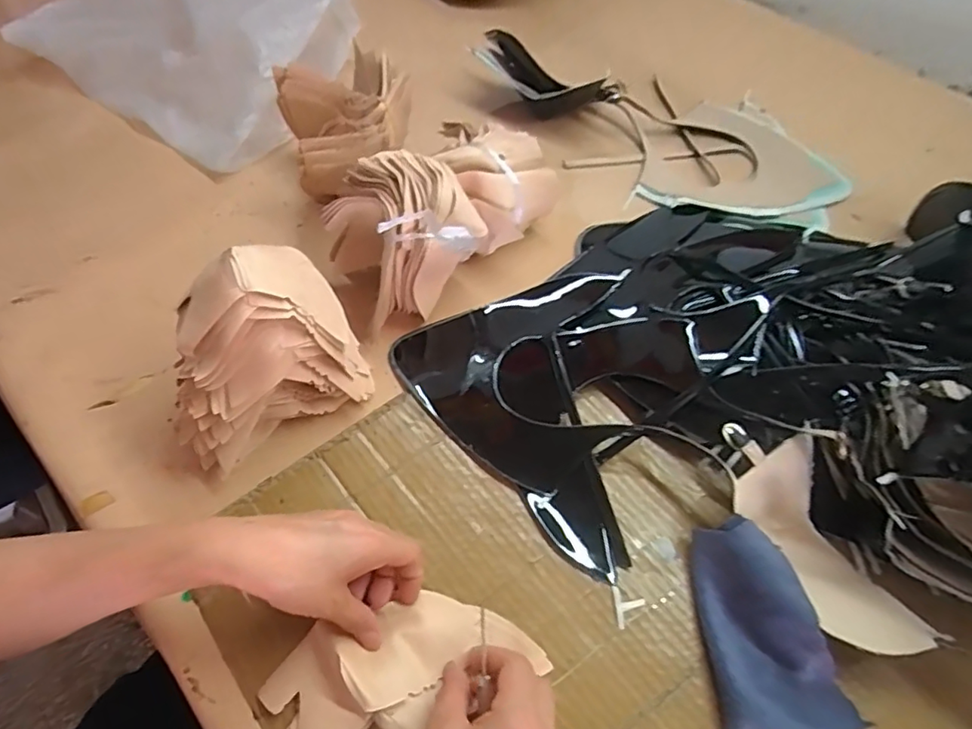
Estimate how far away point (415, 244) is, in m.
0.430
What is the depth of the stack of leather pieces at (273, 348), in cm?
41.7
